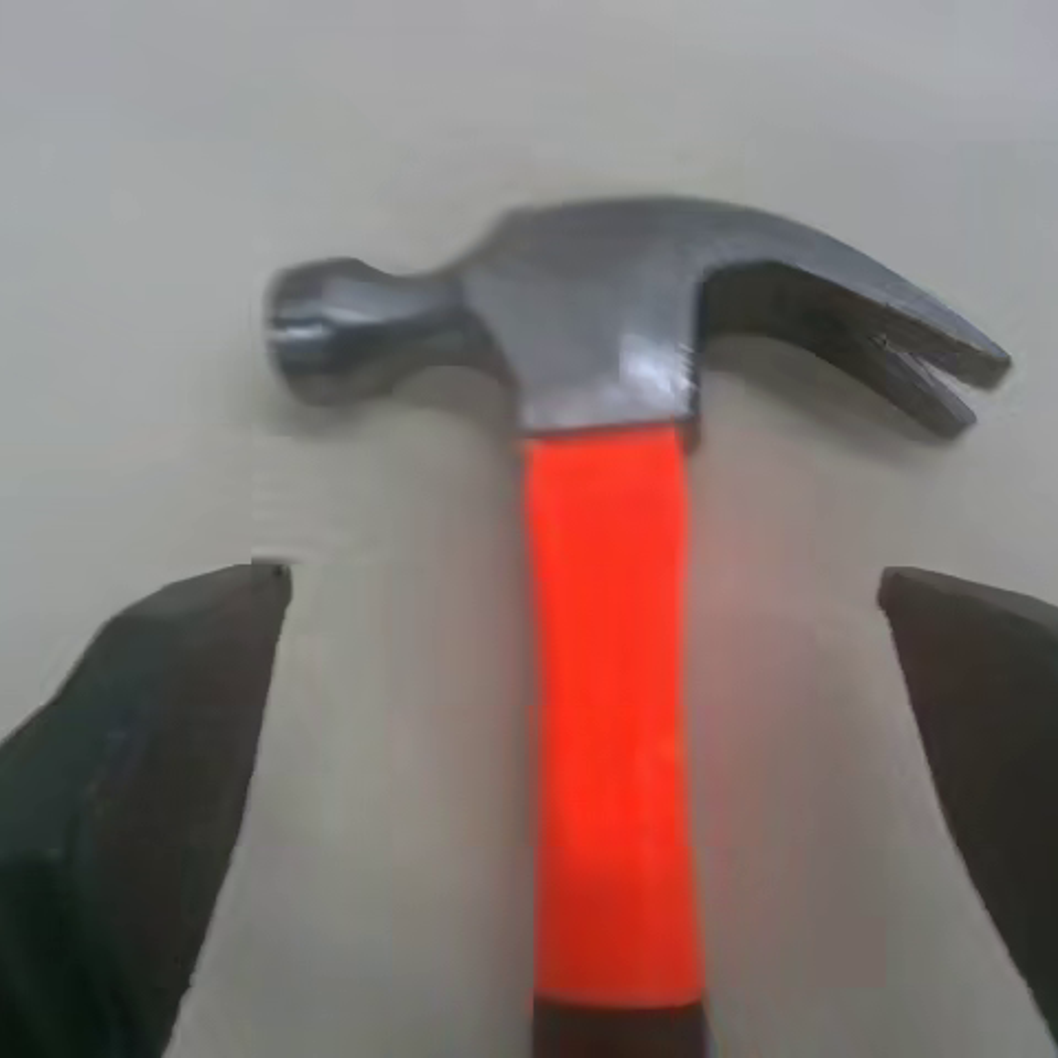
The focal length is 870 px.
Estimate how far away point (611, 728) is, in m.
0.10
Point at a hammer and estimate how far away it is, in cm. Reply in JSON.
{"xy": [589, 303], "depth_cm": 11.5}
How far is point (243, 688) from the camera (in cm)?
8.6
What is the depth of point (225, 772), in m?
0.08
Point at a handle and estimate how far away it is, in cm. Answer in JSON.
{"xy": [618, 935], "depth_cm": 9.5}
